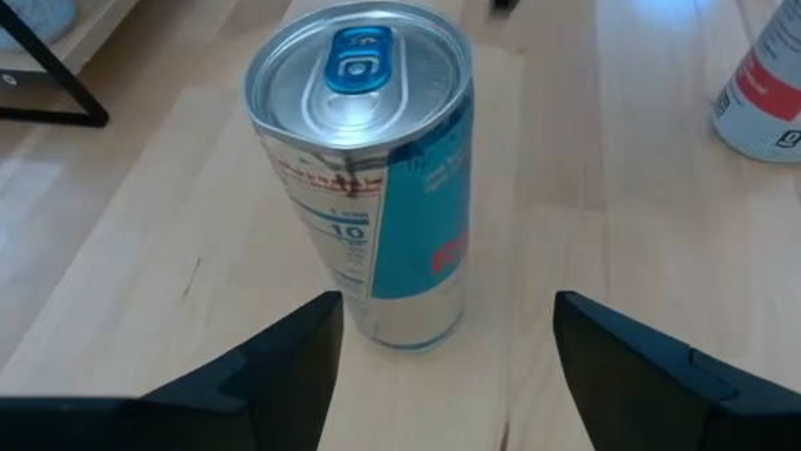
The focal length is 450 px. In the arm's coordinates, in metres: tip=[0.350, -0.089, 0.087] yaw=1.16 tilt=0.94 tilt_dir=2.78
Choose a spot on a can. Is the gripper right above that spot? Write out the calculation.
Can: pixel (367, 172)
Going straight down, the gripper lands at: (443, 401)
Gap right in the picture ≈ -0.016 m
Gap up in the picture ≈ 0.020 m
Picture right, in the arm's axes = (cos(yaw), sin(yaw)) = (cos(1.16), sin(1.16)) = (0.399, 0.917)
Picture up, in the arm's axes = (-sin(yaw), cos(yaw)) = (-0.917, 0.399)
Move = gap right · picture right + gap up · picture up = -0.016 · (0.399, 0.917) + 0.020 · (-0.917, 0.399) = (-0.025, -0.007) m
New position = tip + move = (0.350, -0.089) + (-0.025, -0.007) = (0.325, -0.096) m
Length of the move = √((-0.025)² + (-0.007)²) = 0.026 m
Lined up (within 0.02 m)? 0.026 ≥ 0.02, so no
